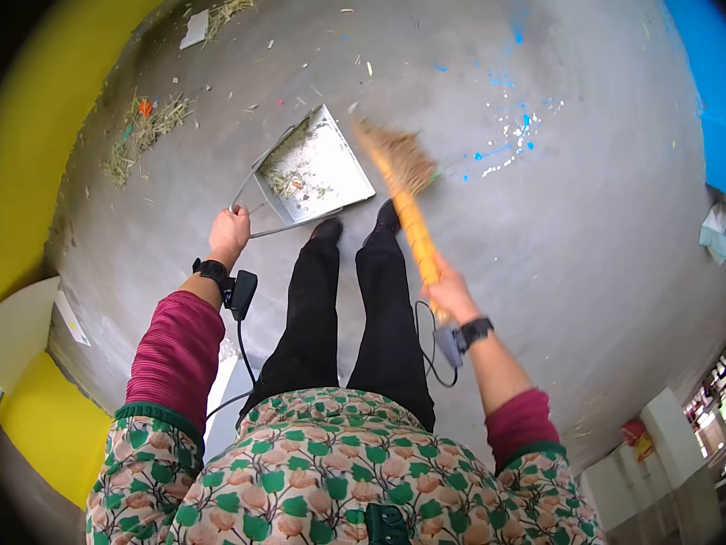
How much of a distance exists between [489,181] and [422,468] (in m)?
0.966

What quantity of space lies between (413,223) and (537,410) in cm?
42.9

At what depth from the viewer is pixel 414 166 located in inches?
29.96

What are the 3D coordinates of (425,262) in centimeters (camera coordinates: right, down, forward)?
(11.9, -1.9, 53.0)

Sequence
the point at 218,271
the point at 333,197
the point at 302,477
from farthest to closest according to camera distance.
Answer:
the point at 333,197, the point at 218,271, the point at 302,477

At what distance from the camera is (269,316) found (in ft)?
4.012

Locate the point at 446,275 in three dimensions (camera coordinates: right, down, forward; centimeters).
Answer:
(14.7, 0.5, 47.6)

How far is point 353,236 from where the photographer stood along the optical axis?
1.023 meters

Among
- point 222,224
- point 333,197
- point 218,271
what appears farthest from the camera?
point 333,197

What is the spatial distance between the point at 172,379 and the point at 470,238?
1.024 meters

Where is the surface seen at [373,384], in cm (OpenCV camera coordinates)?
(1.6, 19.8, 46.9)

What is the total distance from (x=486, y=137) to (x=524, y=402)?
85.6 centimetres

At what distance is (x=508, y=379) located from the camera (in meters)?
0.319

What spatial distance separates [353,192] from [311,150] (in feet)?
0.685

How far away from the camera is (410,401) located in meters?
0.444

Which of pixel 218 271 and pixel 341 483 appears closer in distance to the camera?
pixel 341 483

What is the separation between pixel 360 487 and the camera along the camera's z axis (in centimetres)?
15.3

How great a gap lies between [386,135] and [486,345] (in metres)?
0.681

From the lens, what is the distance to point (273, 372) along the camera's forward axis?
1.530ft

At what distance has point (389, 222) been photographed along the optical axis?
36.67 inches

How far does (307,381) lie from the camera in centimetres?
43.3

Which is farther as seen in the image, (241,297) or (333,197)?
(333,197)

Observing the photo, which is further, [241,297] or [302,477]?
[241,297]
